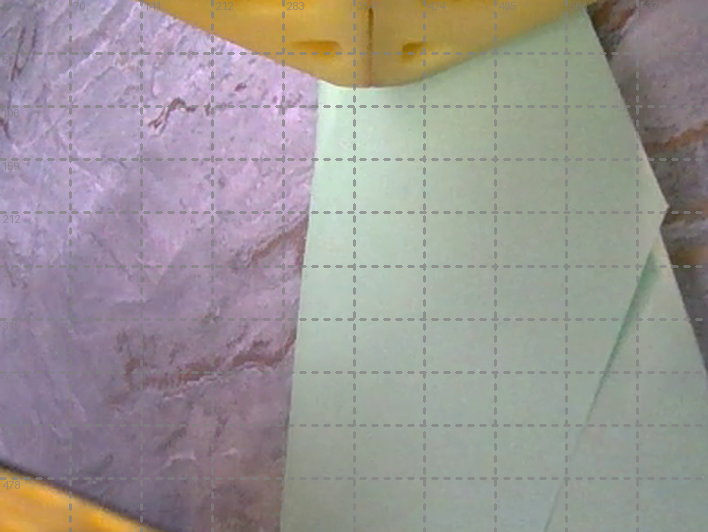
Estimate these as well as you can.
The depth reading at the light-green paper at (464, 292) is 0.08 meters.
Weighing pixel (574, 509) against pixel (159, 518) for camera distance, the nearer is pixel (574, 509).
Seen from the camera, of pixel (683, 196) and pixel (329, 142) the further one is pixel (329, 142).
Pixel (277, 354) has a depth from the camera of 0.10 meters.
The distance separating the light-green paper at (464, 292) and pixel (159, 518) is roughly 0.07 meters.
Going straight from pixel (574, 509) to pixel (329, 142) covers 0.06 meters.
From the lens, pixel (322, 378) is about 0.10 meters away.
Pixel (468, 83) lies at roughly 0.09 meters from the camera.
